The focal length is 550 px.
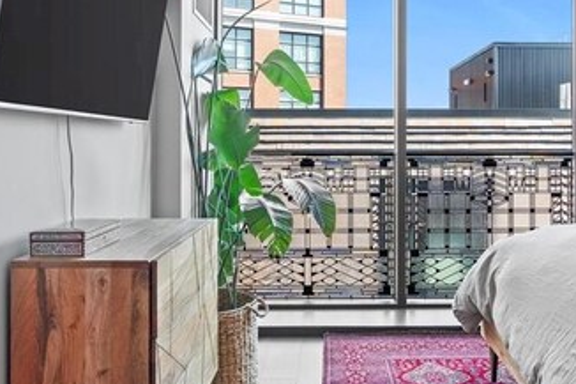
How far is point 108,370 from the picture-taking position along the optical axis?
5.13 ft

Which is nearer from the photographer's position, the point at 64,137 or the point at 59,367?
the point at 59,367

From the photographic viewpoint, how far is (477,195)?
13.3 feet

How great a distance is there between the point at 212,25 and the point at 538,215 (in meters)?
2.73

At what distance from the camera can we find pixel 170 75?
9.36 feet

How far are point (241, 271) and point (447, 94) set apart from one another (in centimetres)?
200

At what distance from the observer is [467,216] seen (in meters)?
4.07

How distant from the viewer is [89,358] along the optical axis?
156cm

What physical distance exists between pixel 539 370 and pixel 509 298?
1.26 ft

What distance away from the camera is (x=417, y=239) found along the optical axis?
4004 mm

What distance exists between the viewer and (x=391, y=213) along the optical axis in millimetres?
3894

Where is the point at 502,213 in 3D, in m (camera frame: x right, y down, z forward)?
(1.62, 0.15, 4.06)

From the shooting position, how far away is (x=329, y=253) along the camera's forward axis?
13.2 feet

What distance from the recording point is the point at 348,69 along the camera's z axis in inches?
155

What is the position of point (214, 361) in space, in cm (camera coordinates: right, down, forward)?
(-29, 68, 235)

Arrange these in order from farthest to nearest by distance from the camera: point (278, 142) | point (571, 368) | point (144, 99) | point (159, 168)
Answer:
point (278, 142)
point (159, 168)
point (144, 99)
point (571, 368)

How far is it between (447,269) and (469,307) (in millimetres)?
1606

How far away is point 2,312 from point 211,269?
0.86 meters

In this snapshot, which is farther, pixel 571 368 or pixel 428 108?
pixel 428 108

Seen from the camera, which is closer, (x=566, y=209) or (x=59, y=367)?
(x=59, y=367)

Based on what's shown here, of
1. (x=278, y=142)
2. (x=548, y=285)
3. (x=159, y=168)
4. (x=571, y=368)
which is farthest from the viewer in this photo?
(x=278, y=142)

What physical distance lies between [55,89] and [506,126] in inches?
133

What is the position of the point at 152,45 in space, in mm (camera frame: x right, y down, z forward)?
(-561, -620, 2309)
